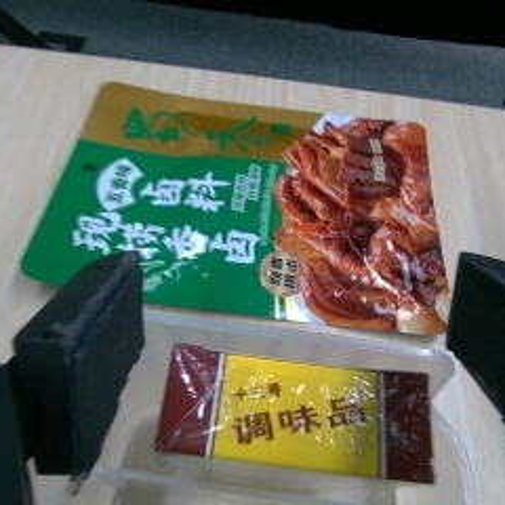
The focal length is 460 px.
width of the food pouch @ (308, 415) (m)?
Probably around 0.022 meters.
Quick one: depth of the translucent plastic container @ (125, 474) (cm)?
I'd estimate 18.8 centimeters.
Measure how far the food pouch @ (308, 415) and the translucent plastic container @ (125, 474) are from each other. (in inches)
The distance is about 4.9 inches.
